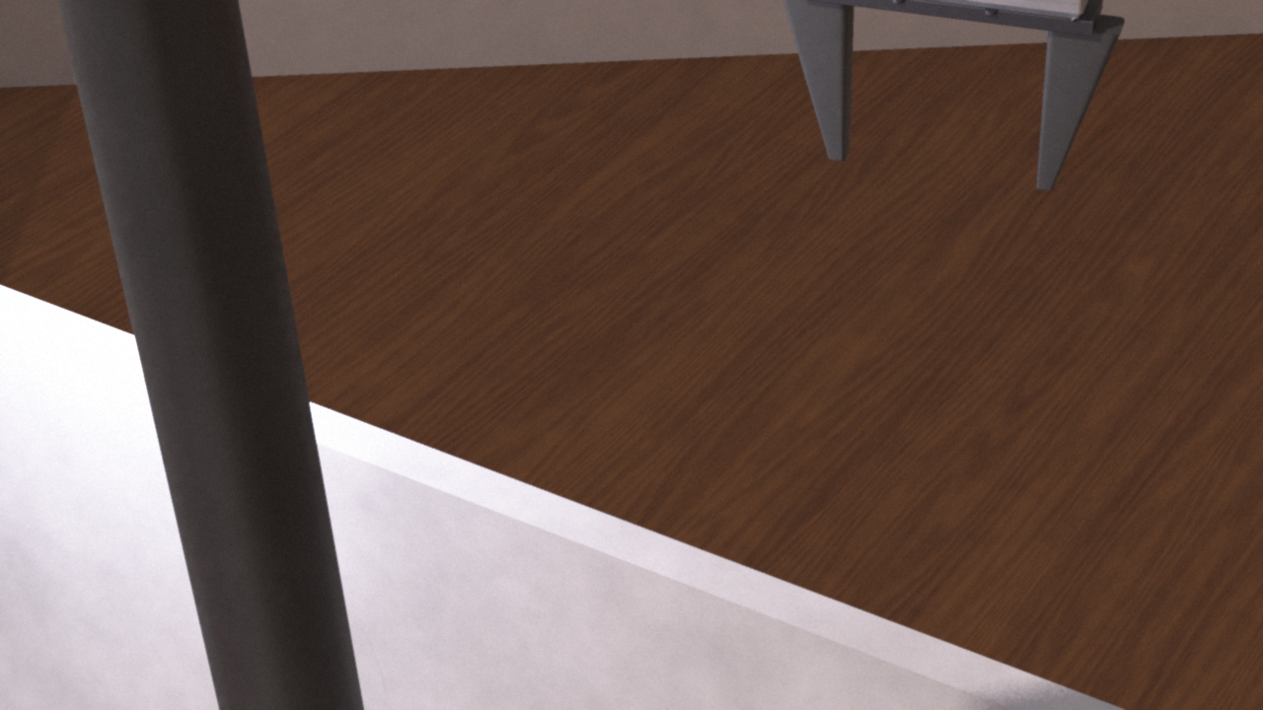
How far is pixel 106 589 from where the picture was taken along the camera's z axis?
1.126 m

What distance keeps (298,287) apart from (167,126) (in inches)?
107.49

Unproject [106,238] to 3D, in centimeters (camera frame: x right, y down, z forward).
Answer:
(-64.7, -14.4, 343.3)

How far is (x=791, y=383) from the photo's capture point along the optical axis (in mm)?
3215

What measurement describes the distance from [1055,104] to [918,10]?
62 mm

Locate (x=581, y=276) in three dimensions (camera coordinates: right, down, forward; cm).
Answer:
(-6.1, -9.6, 339.6)

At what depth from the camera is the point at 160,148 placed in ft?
2.106

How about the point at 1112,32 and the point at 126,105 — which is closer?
the point at 126,105

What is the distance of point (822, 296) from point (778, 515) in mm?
458

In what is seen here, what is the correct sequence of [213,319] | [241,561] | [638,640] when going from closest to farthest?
[213,319] → [241,561] → [638,640]

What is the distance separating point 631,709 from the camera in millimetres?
1000

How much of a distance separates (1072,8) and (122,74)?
1.487ft

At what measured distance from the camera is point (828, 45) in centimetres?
103.4

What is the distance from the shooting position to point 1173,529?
3001 millimetres

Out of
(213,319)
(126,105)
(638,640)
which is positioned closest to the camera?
(126,105)

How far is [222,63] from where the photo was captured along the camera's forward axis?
2.090 ft

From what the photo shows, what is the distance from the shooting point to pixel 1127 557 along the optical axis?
116.34 inches

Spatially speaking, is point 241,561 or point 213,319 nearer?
point 213,319

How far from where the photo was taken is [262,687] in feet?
2.497

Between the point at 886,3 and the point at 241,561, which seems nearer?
the point at 241,561

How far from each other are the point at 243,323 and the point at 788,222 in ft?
9.396

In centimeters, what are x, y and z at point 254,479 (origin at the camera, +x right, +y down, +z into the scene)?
(-9.6, 3.2, 71.2)

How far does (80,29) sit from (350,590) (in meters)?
0.454
